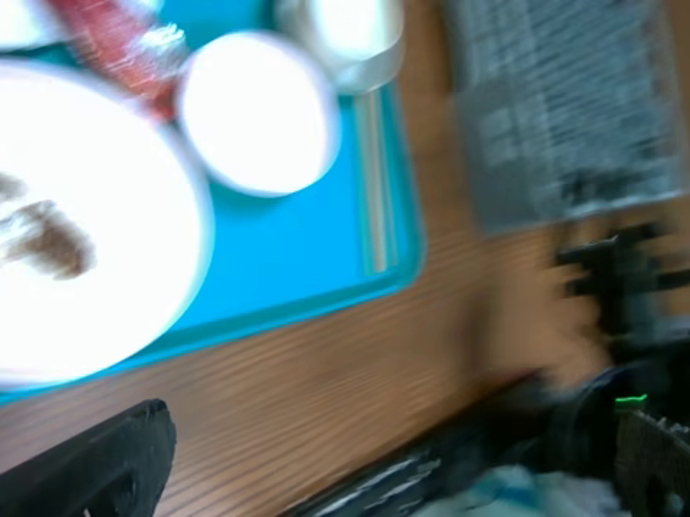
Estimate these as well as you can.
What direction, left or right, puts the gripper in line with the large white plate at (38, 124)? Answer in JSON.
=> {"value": "left"}
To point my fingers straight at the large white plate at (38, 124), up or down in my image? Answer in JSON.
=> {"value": "up"}
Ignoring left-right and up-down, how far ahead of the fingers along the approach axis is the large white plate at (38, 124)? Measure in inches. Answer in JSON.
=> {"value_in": 8.5}
